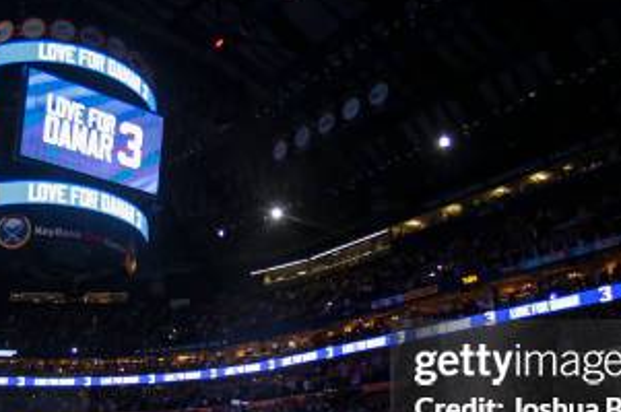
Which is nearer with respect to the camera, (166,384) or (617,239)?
(617,239)

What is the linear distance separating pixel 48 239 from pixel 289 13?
378 inches

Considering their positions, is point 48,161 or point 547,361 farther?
point 547,361

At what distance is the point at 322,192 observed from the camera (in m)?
26.0

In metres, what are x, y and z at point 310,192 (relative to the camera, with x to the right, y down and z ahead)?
(-0.03, -0.47, 26.33)

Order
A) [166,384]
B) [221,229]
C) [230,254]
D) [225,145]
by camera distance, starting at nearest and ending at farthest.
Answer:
1. [225,145]
2. [221,229]
3. [230,254]
4. [166,384]

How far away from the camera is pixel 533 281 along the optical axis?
95.1 feet

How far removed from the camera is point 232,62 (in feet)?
80.4

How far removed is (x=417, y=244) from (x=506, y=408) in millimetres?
12075

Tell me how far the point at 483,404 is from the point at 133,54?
15.2m

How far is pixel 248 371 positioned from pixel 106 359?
13.4 metres

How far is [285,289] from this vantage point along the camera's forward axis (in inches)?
1753

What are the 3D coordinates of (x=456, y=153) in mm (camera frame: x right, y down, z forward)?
(4114, -1472, 21186)

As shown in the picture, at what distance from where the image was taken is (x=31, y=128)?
693 inches

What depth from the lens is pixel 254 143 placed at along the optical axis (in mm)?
23063

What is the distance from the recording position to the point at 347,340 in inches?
1436

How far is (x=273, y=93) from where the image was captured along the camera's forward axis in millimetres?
24328

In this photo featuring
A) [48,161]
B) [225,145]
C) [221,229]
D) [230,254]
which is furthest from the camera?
[230,254]

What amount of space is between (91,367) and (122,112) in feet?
114

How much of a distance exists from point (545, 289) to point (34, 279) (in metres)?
18.3

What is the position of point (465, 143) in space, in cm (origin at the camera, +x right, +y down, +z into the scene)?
(425, -172, 2073)

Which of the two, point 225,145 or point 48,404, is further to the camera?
point 48,404

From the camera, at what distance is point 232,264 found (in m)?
42.3
